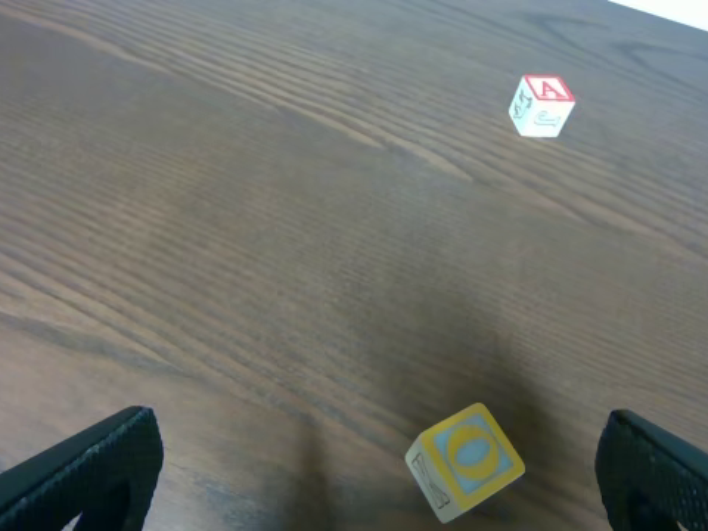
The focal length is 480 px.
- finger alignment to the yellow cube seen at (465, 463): right by 3 centimeters, down by 7 centimeters
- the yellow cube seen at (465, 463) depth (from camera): 17 centimeters
